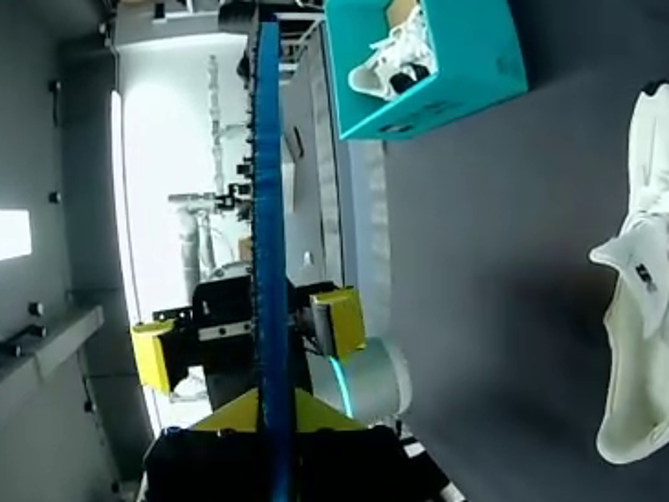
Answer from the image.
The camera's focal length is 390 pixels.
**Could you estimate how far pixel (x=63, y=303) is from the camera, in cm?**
389.2 centimeters

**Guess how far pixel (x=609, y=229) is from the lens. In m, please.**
0.321 meters

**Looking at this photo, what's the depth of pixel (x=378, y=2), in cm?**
66.7 centimeters

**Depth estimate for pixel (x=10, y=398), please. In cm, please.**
192.4 centimeters

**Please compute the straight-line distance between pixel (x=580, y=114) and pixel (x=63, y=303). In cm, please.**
512.9 centimeters

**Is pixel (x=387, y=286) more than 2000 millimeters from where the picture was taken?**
no

